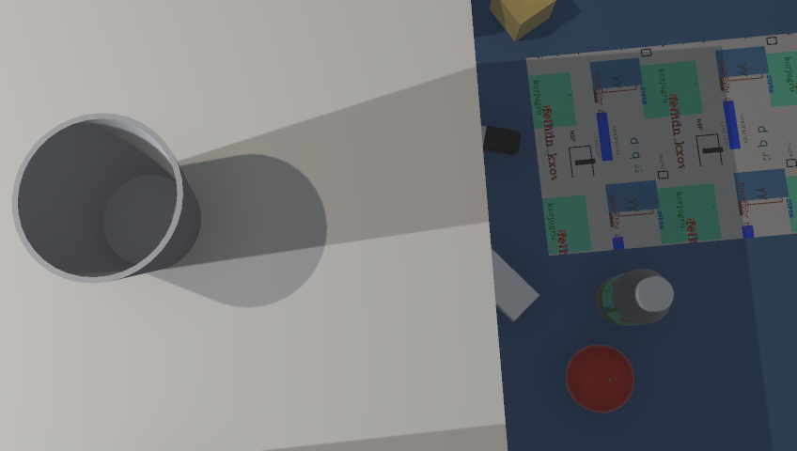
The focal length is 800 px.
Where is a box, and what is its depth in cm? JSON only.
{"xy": [510, 288], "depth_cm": 78.2}
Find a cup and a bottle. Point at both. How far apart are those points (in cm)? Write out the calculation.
Cup: at (103, 201), depth: about 47.4 cm
Bottle: at (634, 298), depth: about 69.5 cm
Offset across the image: about 38.9 cm
Depth offset = 69.5 - 47.4 = 22.1 cm
Distance = sqrt(offset across the image^2 + depth offset^2) = sqrt(38.9^2 + 22.1^2) = 44.7 cm
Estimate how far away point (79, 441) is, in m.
0.463
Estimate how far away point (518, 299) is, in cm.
78.1
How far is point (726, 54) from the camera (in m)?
0.834
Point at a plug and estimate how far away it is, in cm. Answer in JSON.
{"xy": [500, 140], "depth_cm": 81.0}
